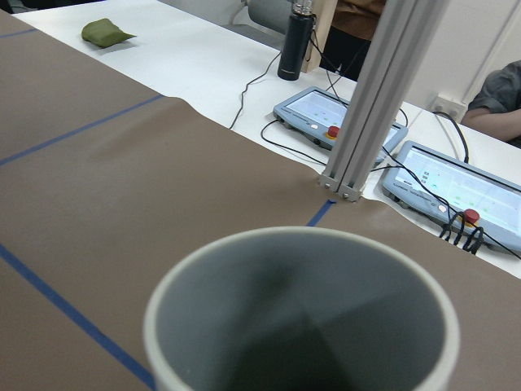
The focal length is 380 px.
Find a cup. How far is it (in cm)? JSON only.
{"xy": [278, 309], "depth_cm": 15.1}
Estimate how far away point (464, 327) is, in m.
0.450
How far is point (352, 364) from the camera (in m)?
0.143
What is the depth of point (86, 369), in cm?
34.5
